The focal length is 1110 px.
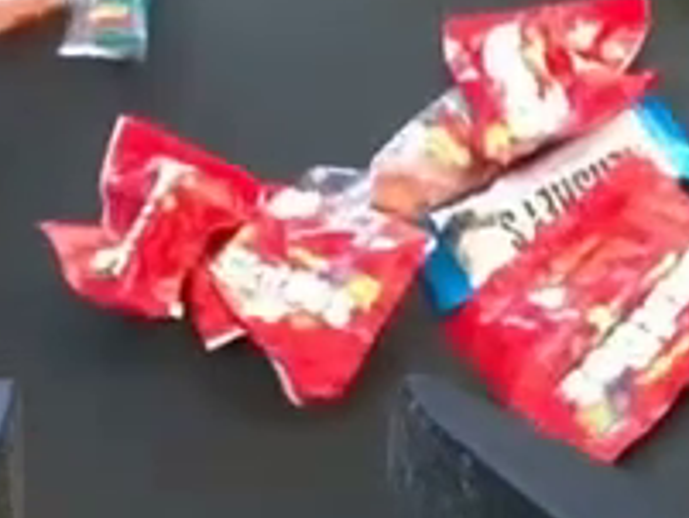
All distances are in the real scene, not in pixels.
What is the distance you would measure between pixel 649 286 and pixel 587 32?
0.101m

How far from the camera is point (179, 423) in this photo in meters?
0.378

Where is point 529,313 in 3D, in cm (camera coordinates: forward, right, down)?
(36.3, 5.5, 1.7)

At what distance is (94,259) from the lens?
39.2 centimetres

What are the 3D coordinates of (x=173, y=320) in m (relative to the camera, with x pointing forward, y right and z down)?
(0.395, -0.062, 0.022)

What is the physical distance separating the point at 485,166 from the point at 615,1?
7.6cm

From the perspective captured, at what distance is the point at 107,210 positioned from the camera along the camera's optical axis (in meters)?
0.416

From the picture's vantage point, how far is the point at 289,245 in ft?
1.265

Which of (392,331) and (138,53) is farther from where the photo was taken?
(138,53)

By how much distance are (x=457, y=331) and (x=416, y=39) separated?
0.395ft

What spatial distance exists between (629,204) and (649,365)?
0.185 feet

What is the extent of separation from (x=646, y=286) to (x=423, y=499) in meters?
0.263

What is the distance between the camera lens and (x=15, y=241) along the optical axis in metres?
0.423

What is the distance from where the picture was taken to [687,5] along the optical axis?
0.411 metres

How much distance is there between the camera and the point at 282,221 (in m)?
0.393

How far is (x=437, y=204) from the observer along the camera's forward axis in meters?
0.391

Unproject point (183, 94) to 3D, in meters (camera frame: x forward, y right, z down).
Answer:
(0.439, -0.065, -0.066)

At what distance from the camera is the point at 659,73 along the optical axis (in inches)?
15.70

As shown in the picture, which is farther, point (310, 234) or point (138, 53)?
point (138, 53)

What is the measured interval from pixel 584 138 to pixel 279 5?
13.9 centimetres
